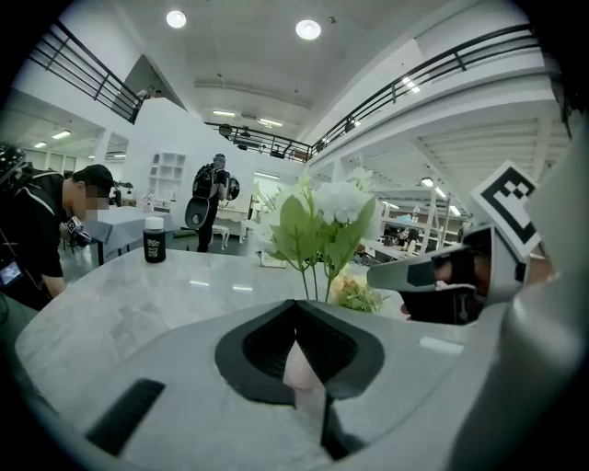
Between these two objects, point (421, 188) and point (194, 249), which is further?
point (194, 249)

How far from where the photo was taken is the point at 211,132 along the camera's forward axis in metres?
2.700

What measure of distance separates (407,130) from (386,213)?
1233mm

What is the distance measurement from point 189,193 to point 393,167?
5.069m

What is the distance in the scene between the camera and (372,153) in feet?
8.016

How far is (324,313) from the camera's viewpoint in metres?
0.080

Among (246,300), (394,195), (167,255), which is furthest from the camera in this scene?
(394,195)

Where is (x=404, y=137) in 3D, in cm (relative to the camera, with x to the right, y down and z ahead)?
(162.8, -140.8, 151.1)

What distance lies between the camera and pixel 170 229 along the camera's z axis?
3.907 ft

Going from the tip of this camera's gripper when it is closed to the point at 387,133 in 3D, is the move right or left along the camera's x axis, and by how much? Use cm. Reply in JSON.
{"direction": "right", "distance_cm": 140.1}

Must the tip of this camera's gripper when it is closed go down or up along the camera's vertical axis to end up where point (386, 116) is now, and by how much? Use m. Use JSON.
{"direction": "up", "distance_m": 1.783}

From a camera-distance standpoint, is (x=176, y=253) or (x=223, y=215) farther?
(x=223, y=215)

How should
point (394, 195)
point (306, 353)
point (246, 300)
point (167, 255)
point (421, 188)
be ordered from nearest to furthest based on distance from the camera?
1. point (306, 353)
2. point (246, 300)
3. point (167, 255)
4. point (421, 188)
5. point (394, 195)

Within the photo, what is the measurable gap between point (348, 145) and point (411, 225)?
2142 millimetres

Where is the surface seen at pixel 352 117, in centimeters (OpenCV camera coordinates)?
(143.0, -288.8, 276.6)

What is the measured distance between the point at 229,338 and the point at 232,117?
6.883m

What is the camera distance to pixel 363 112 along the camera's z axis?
2.401 m

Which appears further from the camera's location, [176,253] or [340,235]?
[176,253]

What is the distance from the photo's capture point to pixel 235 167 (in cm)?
315.4

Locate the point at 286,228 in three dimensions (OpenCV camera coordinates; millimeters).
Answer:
(-7, -3, 116)

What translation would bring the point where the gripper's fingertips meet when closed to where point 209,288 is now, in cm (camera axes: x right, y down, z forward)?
(-26.1, 11.4, 24.6)

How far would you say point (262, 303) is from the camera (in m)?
0.356

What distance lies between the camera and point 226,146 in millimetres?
2973

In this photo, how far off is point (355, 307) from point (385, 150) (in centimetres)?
299.1

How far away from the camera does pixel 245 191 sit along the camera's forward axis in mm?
3347

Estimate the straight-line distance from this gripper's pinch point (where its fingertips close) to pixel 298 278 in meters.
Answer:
0.460

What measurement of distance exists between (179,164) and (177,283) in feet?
11.929
